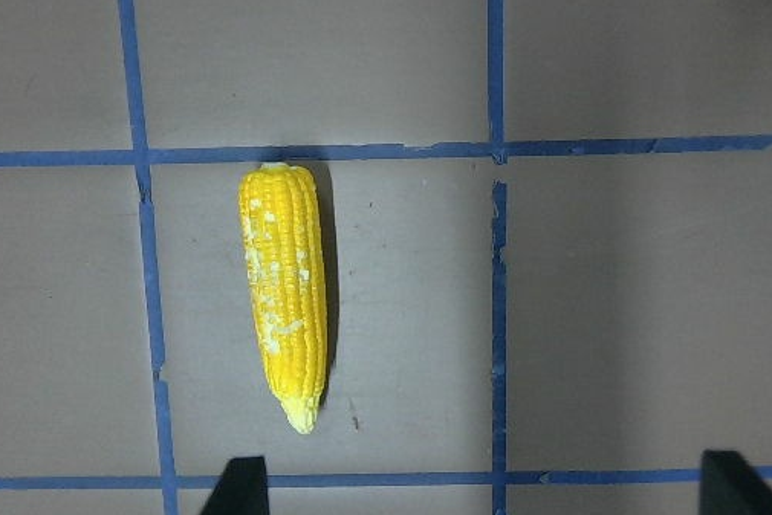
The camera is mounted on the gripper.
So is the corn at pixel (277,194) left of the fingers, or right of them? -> Left.
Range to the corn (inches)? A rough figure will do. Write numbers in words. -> Seventeen inches.
